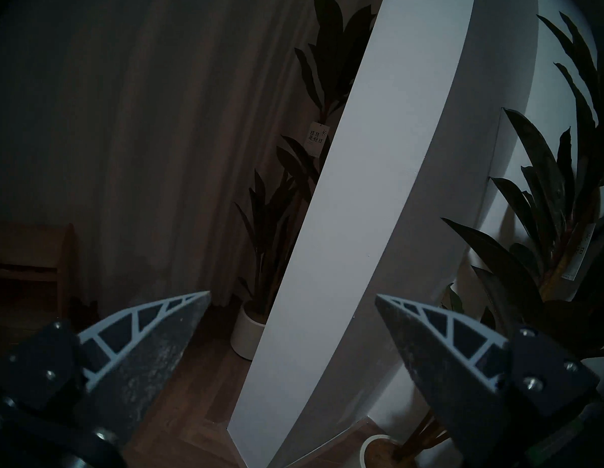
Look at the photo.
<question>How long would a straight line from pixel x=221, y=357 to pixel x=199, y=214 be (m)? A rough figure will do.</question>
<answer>I'd say 0.65 m.</answer>
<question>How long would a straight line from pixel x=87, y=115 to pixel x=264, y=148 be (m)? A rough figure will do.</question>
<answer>I'd say 0.73 m.</answer>
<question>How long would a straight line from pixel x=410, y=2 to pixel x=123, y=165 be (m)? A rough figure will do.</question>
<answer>I'd say 0.99 m.</answer>
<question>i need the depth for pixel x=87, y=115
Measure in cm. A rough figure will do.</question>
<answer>Somewhere near 71 cm.</answer>
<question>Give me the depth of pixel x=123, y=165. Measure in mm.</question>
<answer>About 816 mm.</answer>
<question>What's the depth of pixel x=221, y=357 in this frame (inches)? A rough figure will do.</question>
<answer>That's 42 in.</answer>
